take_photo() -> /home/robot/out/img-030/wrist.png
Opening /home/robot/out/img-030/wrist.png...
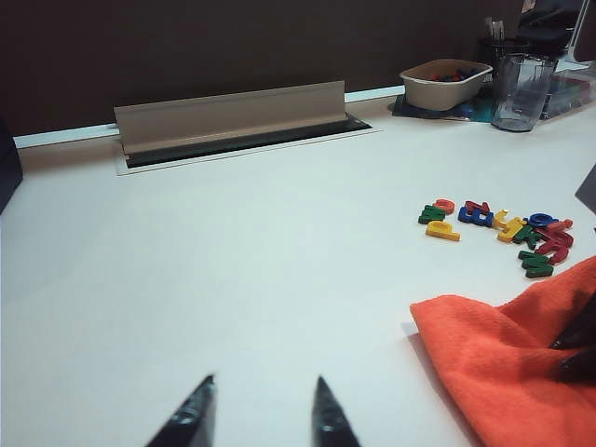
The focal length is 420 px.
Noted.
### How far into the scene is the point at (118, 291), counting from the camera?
about 352 mm

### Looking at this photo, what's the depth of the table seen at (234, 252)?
about 395 mm

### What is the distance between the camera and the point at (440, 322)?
about 293 mm

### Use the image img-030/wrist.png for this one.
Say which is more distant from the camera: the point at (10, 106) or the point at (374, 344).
the point at (10, 106)

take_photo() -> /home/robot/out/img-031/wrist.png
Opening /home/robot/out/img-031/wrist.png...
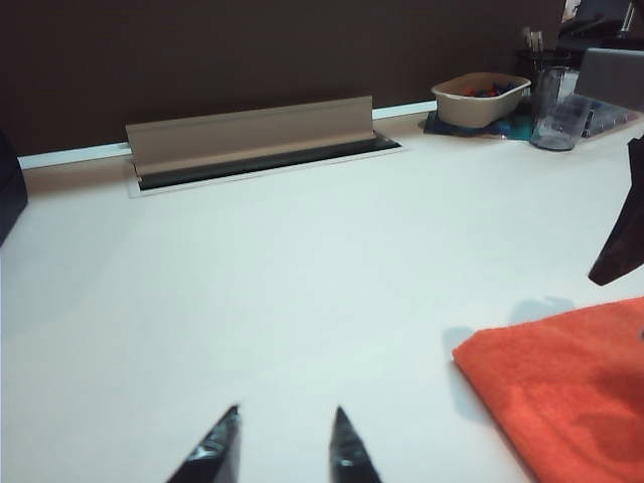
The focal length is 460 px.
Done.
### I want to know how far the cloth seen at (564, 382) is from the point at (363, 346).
about 129 mm

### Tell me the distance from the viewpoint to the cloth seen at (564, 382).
about 279 mm

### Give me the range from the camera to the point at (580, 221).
about 486 mm

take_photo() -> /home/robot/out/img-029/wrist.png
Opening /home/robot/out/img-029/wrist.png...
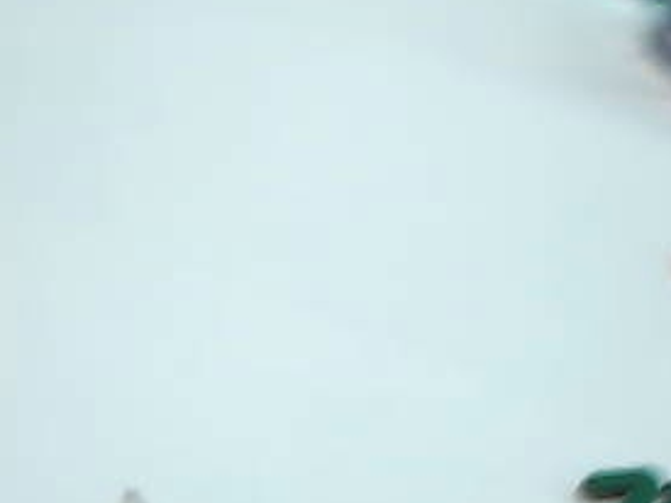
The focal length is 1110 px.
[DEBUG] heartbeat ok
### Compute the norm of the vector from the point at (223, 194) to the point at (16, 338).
about 92 mm

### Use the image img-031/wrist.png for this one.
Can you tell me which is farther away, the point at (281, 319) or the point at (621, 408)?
the point at (281, 319)

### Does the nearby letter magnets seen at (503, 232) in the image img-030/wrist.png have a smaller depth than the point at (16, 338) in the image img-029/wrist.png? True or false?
false

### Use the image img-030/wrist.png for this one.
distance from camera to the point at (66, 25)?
about 561 mm

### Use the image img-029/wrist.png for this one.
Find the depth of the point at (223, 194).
about 381 mm

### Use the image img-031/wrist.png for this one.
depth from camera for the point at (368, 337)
about 339 mm

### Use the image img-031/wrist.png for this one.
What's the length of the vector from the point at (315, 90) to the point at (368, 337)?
about 498 mm

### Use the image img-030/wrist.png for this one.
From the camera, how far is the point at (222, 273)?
about 370 mm

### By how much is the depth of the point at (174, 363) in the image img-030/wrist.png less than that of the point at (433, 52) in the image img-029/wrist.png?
189 mm

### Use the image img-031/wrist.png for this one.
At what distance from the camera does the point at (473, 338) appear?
about 308 mm

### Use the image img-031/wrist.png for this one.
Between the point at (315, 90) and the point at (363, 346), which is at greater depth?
the point at (315, 90)

